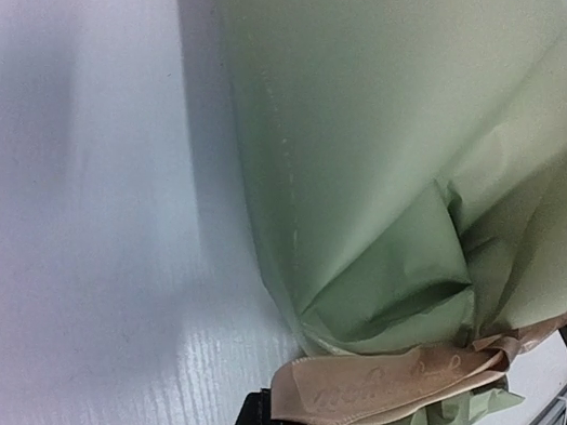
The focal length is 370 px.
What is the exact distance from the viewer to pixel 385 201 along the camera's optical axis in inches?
4.43

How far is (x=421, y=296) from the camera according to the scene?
136 millimetres

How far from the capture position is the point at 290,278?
0.406 feet

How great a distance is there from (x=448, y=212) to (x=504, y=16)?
86mm

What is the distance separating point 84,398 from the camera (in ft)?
0.39

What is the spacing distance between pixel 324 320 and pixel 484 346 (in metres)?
0.08

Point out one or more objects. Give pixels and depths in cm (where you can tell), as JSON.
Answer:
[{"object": "ribbon", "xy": [392, 384]}, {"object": "paper", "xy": [370, 127], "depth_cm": 10.3}]

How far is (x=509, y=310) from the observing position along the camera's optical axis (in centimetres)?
14.5

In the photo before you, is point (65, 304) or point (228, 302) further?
point (228, 302)

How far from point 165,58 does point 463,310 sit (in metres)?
0.17

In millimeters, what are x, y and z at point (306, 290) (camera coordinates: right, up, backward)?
(8, -26, -122)

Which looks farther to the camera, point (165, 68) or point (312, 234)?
point (165, 68)

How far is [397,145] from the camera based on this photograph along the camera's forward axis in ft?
0.34

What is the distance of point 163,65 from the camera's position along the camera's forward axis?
5.56 inches

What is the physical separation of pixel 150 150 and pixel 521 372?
1.141 ft

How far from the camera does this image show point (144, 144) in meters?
0.14

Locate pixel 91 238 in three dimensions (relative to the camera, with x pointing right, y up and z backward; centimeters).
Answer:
(-7.2, -1.0, -12.5)
